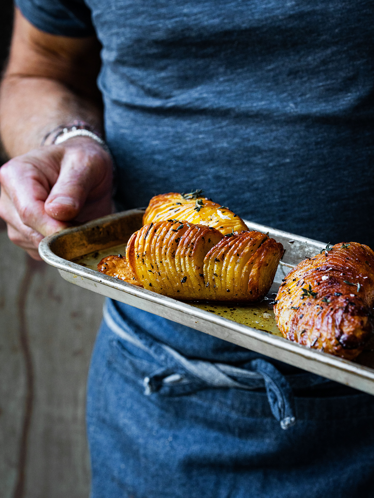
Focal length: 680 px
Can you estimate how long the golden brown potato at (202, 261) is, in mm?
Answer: 106 millimetres
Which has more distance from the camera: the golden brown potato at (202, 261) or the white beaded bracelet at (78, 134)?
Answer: the white beaded bracelet
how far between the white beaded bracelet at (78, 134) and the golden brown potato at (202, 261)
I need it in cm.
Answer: 25.1 centimetres
